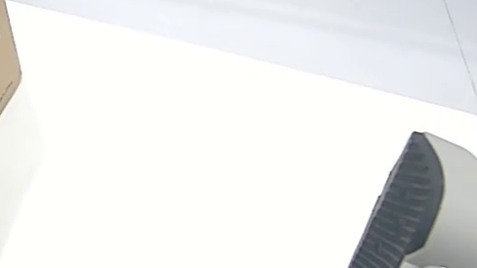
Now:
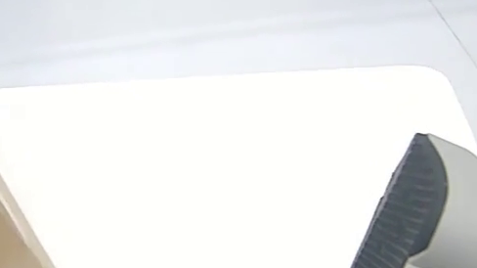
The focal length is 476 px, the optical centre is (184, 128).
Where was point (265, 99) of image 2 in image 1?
[336, 111]
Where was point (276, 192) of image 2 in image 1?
[334, 211]
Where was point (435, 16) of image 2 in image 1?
[457, 56]
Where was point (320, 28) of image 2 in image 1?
[345, 33]
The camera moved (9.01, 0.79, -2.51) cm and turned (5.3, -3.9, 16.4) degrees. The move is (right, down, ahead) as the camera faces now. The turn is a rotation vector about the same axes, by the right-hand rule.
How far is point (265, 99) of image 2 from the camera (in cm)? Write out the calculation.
Match in image 1: (336, 111)
Lens distortion: small
Without the rotation = (336, 111) rotated by (-5.3, 3.9, -16.4) degrees = (367, 107)
Shift in x = 367 - 265 = 102 px
Pixels from centre = 367 - 184 = 183 px
Depth = (focal length * move right - pixels from centre * move ahead) / shift = (476 * 9.01 - 183 * (-2.51)) / 102 = (4288.76 - (-459.33)) / 102 = 4748.09 / 102 = 46.5 cm
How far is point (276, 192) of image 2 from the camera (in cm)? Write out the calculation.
Match in image 1: (334, 211)
Lens distortion: small
Without the rotation = (334, 211) rotated by (-5.3, 3.9, -16.4) degrees = (398, 207)
Shift in x = 398 - 276 = 122 px
Pixels from centre = 398 - 184 = 214 px
Depth = (focal length * move right - pixels from centre * move ahead) / shift = (476 * 9.01 - 214 * (-2.51)) / 122 = (4288.76 - (-537.14)) / 122 = 4825.9 / 122 = 39.6 cm
